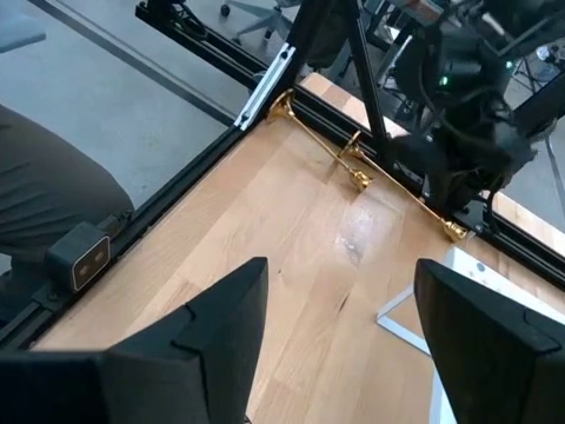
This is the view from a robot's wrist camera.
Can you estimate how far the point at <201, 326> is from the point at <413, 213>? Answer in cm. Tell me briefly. Estimated: 60.9 centimetres.
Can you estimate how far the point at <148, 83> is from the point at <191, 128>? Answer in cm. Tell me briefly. Estimated: 34.0 centimetres.
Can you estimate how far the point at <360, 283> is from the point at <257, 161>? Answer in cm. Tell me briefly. Estimated: 22.8 centimetres.
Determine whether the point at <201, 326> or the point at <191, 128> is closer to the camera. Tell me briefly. The point at <201, 326>, it seems.
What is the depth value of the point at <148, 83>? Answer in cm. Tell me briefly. 186.5 centimetres, roughly.
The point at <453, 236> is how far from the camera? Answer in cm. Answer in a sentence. Its depth is about 61.8 centimetres.
